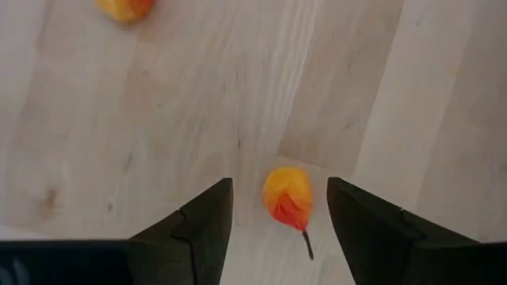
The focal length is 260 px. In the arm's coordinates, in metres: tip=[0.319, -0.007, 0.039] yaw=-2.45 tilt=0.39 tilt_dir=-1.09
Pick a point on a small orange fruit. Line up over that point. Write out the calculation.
Small orange fruit: at (288, 196)
Spot straight below the gripper: (271, 179)
Offset right in the picture ≈ 0.007 m
Offset up in the picture ≈ -0.007 m
Picture right, in the arm's axes = (cos(yaw), sin(yaw)) = (cos(-2.45), sin(-2.45)) = (-0.770, -0.638)
Picture up, in the arm's axes = (-sin(yaw), cos(yaw)) = (0.638, -0.770)
Move = offset right × picture right + offset up × picture up = 0.007 × (-0.770, -0.638) + (-0.007) × (0.638, -0.770) = (-0.010, 0.001) m
Goal = tip + move = (0.319, -0.007) + (-0.010, 0.001) = (0.309, -0.006) m
Length of the move = √((-0.010)² + 0.001²) = 0.010 m
Already lined up (within 0.02 m)? 0.010 < 0.02, so yes
